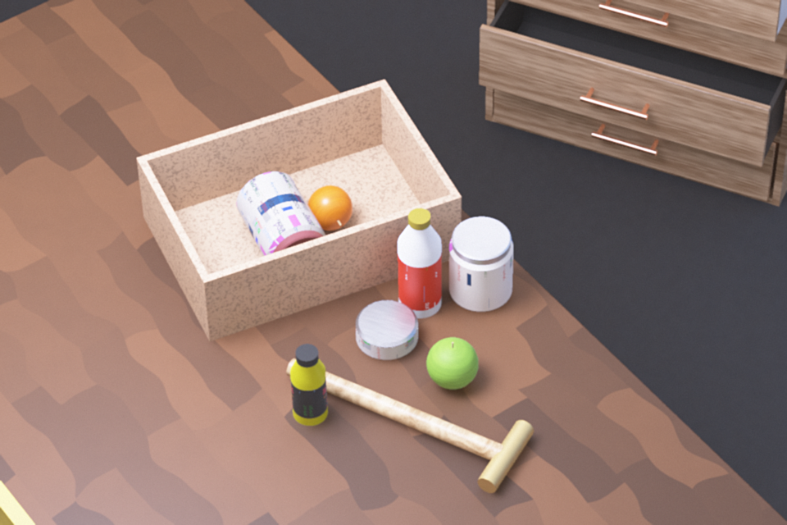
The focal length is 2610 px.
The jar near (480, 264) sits 11.6 ft from the camera.
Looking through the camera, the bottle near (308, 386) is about 11.2 ft away.
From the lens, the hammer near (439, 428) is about 11.3 ft away.
